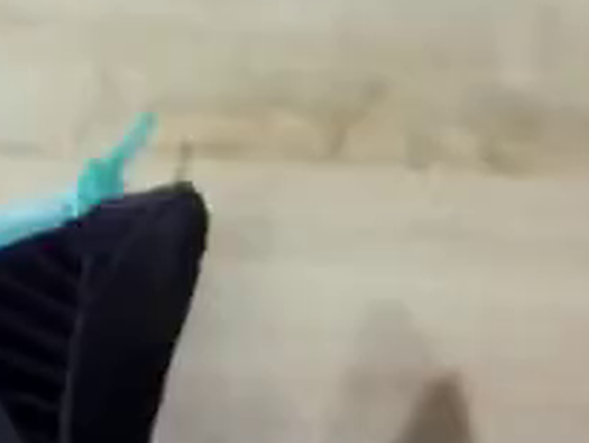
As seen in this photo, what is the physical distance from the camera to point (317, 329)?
0.448m

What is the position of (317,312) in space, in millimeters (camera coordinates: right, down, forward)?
(11, 38, 451)

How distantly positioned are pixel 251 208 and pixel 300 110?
0.051m

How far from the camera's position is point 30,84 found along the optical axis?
0.514m

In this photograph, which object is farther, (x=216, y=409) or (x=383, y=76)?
(x=383, y=76)

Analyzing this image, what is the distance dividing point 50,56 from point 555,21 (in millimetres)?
241

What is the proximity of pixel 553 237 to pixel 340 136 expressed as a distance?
4.17 inches

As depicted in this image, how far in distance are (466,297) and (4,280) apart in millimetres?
302

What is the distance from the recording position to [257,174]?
1.566 ft

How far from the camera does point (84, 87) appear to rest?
0.508 meters

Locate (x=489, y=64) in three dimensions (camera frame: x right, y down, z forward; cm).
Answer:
(9.0, -7.2, 47.6)

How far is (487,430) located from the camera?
42.1 cm

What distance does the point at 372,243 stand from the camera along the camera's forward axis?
1.497 feet

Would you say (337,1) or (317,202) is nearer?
(317,202)

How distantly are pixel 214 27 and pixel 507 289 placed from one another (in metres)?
0.190

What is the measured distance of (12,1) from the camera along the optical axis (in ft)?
1.750

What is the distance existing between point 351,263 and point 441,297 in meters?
0.041

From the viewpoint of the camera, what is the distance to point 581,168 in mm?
451

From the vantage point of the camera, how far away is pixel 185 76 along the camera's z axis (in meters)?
0.501

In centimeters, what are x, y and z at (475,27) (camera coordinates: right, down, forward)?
(8.5, -9.1, 48.4)
